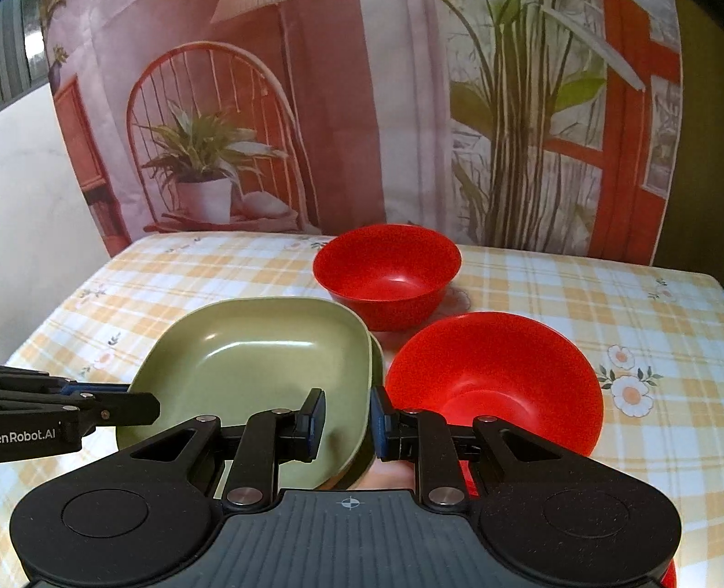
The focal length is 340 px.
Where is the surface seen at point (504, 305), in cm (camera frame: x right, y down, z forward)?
(12.8, 0.9, 29.0)

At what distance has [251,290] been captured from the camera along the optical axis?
0.35 meters

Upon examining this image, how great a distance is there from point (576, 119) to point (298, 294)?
1.238 feet

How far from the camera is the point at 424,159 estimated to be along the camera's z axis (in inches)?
16.45

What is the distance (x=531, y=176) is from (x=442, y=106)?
13.8 centimetres

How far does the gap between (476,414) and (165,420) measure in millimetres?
189

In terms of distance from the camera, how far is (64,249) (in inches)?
31.21

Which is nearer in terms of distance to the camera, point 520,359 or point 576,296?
point 520,359

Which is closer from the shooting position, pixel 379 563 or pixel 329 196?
pixel 379 563

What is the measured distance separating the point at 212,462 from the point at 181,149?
0.62m

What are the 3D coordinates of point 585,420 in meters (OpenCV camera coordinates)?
(0.123, 0.066, 0.148)

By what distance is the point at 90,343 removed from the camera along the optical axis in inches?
12.10

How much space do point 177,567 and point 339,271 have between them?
0.28 m

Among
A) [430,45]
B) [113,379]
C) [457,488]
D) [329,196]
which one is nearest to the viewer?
[457,488]

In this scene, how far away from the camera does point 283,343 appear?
215mm

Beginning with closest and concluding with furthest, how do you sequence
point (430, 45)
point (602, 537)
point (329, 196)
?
1. point (602, 537)
2. point (430, 45)
3. point (329, 196)

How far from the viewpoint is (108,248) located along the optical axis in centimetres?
81.2

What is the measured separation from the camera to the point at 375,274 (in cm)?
32.4

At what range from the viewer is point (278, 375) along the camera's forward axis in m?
0.20

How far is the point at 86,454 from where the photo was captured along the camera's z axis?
0.627 feet

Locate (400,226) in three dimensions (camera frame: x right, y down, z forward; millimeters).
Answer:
(36, -64, 316)

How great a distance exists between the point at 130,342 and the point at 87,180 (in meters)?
0.70
